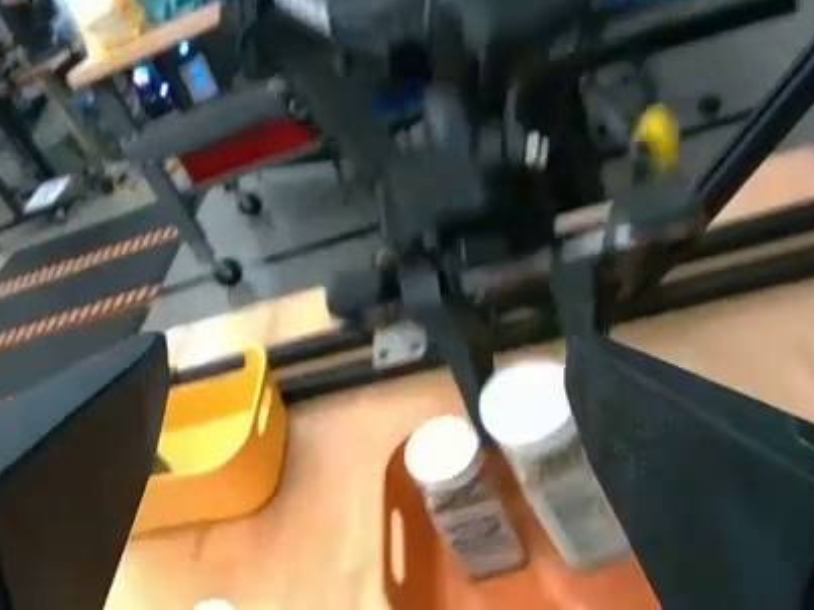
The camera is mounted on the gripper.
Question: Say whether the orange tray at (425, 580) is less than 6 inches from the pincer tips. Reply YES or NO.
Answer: NO

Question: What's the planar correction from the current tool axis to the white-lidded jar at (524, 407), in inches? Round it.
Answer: Right 3 inches, then down 4 inches

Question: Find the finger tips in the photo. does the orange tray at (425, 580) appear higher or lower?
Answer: Lower

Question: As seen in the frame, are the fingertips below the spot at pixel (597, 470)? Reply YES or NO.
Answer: NO

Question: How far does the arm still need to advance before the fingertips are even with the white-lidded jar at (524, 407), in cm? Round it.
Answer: 15 centimetres

